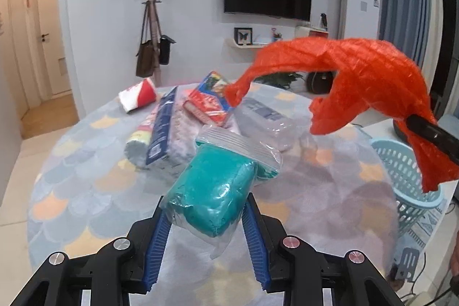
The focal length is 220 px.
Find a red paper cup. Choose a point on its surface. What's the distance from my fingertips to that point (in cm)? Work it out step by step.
Where the fingertips would meet: at (207, 204), depth ≈ 13.1 cm
Red paper cup: at (139, 94), depth ≈ 42.9 cm
Forward = object depth - fingertip depth = 42.9 - 13.1 = 29.8 cm
Right of the fingertips ≈ -13.8 cm
Down from the fingertips ≈ -13.9 cm
Straight-line distance = sqrt(forward^2 + right^2 + down^2) = sqrt(29.8^2 + (-13.8)^2 + (-13.9)^2) = 35.7 cm
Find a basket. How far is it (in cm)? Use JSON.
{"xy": [398, 156], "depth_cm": 48.6}
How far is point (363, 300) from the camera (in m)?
0.042
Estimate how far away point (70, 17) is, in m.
1.267
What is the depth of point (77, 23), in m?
1.314
